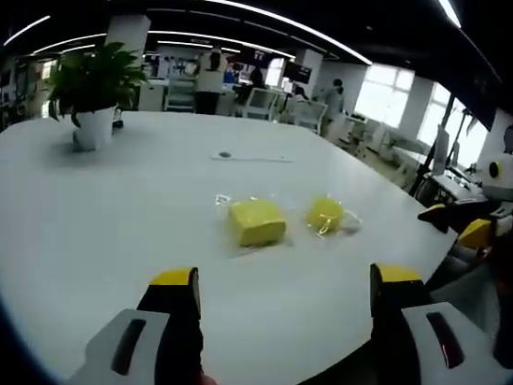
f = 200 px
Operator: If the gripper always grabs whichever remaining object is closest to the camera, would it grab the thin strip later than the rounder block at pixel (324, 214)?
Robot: Yes.
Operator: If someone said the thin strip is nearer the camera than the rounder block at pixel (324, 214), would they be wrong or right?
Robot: Wrong.
